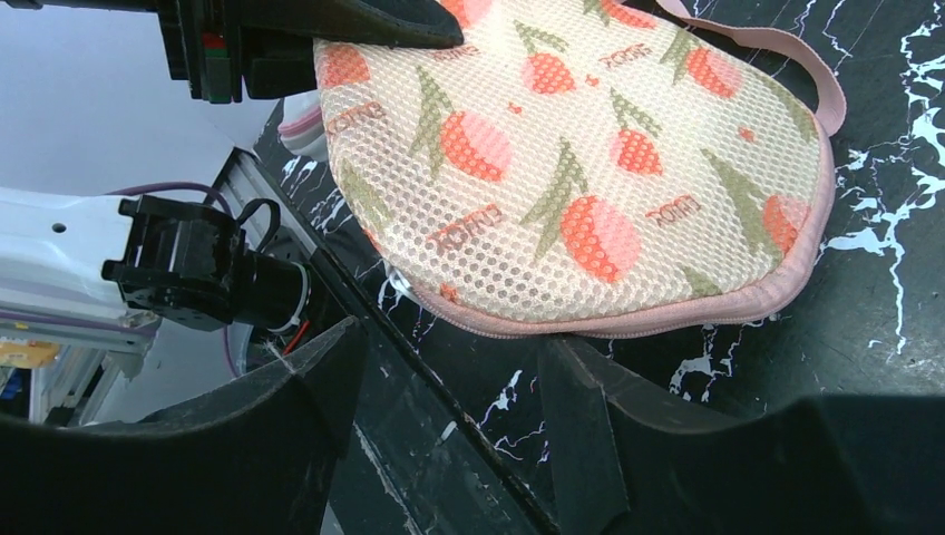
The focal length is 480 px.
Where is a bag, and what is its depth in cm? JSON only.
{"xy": [582, 167], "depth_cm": 15.0}
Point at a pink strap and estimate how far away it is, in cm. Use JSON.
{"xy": [772, 39], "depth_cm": 24.3}
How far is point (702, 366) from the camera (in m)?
0.226
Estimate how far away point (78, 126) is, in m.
0.526
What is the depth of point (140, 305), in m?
0.348
